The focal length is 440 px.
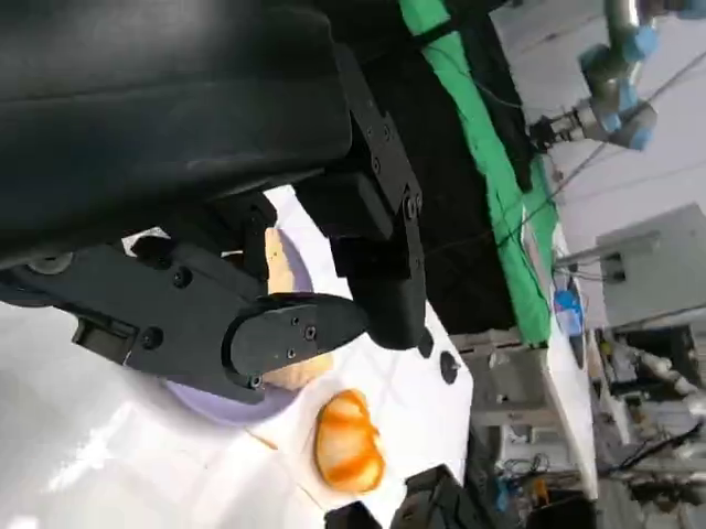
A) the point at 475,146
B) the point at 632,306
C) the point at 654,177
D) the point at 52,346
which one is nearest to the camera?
the point at 52,346

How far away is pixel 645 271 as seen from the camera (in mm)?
1277

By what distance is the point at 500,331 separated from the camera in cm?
109.0

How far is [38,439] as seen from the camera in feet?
0.831

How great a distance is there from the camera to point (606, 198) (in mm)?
1932

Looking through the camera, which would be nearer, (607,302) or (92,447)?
(92,447)

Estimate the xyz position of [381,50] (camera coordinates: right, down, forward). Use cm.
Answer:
(4.5, -43.3, 86.2)

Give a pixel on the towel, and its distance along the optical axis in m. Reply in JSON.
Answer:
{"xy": [278, 269], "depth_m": 0.371}

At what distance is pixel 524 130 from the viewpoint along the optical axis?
1.301m

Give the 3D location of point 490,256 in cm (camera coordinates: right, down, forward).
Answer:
(30.5, -2.3, 100.7)

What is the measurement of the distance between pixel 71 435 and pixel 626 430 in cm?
289.3

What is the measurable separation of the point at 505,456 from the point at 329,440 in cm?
200.3

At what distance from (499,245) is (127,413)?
846 mm

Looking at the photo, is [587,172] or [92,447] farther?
[587,172]

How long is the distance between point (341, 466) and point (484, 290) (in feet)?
2.377

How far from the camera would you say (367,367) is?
556 millimetres

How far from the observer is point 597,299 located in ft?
6.851

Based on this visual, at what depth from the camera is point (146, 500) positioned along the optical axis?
0.961 feet
